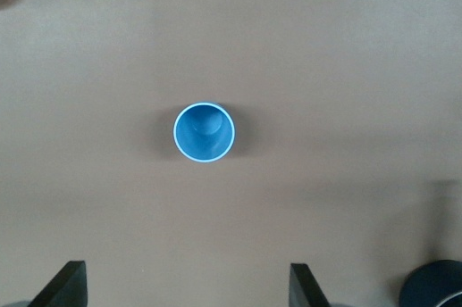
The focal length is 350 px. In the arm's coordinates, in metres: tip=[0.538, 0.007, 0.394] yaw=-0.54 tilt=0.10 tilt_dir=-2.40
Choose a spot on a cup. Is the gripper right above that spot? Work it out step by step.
Cup: pixel (205, 128)
Where the gripper would land: (211, 132)
Gap right in the picture ≈ -0.010 m
Gap up in the picture ≈ 0.005 m
Picture right, in the arm's axes = (cos(yaw), sin(yaw)) = (cos(-0.54), sin(-0.54)) = (0.858, -0.514)
Picture up, in the arm's axes = (-sin(yaw), cos(yaw)) = (0.514, 0.858)
Move = gap right × picture right + gap up × picture up = -0.010 × (0.858, -0.514) + 0.005 × (0.514, 0.858) = (-0.006, 0.009) m
New position = tip + move = (0.538, 0.007) + (-0.006, 0.009) = (0.532, 0.016) m
Length of the move = √((-0.006)² + 0.009²) = 0.011 m
Lined up (within 0.02 m)? 0.011 < 0.02, so yes
